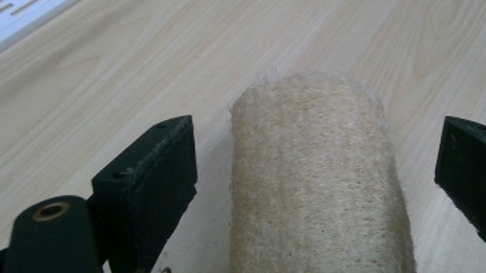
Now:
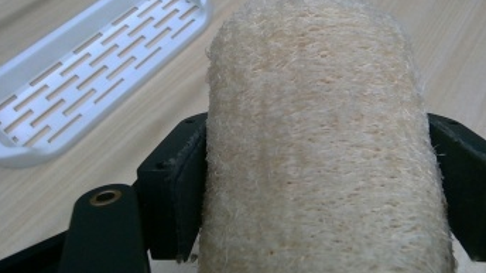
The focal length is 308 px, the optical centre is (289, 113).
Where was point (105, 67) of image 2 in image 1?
[10, 4]
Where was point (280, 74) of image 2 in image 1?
moved
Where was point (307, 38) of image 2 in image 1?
moved
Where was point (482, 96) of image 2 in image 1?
[374, 30]
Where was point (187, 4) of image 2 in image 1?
out of view
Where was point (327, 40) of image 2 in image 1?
moved
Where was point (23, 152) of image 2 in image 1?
out of view
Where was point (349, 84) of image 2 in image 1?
moved
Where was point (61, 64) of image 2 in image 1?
out of view
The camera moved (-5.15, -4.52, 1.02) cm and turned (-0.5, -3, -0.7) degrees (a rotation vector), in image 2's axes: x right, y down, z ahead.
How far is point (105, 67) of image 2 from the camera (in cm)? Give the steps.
Same point in image 1: (10, 4)
Lens distortion: small
With the camera's turn undone = (10, 4) rotated by (0.5, 3, 0.7) degrees = (39, 3)
Shift in x = 39 - 105 = -66 px
Pixels from centre = 39 - 289 = -250 px
Depth = (focal length * move right - pixels from centre * move ahead) / shift = (308 * (-5.15) - (-250) * 1.02) / (-66) = (-1586.2 - (-255)) / (-66) = -1331.2 / (-66) = 20.2 cm
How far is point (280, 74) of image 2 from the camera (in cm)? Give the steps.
Same point in image 1: it moved, so can't triangulate
Estimated depth ~ 7.0 cm
